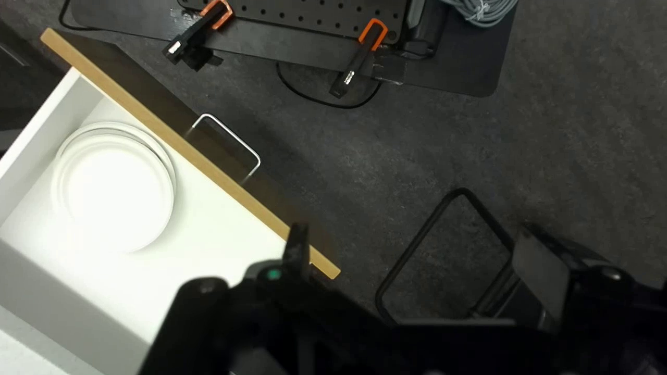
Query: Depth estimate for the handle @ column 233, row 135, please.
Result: Approximately 0.53 metres.
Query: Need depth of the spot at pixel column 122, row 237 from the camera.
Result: Approximately 0.59 metres.
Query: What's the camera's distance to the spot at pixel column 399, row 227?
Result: Approximately 1.32 metres.
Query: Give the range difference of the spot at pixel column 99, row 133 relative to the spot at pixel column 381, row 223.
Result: Approximately -0.76 metres.
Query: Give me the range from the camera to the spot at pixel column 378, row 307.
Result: Approximately 1.37 metres.
